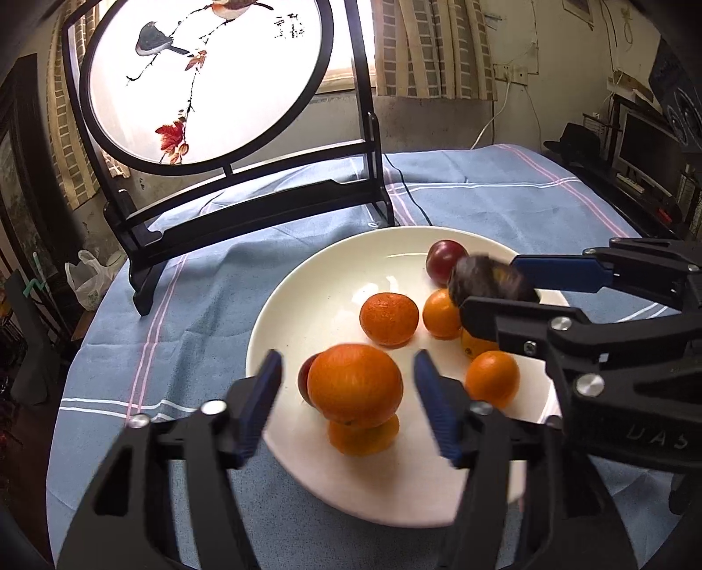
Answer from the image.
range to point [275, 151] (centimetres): 88.3
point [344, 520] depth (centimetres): 12.1
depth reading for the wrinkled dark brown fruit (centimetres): 11.0
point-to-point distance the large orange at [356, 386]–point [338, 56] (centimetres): 104.0
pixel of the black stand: [206, 79]
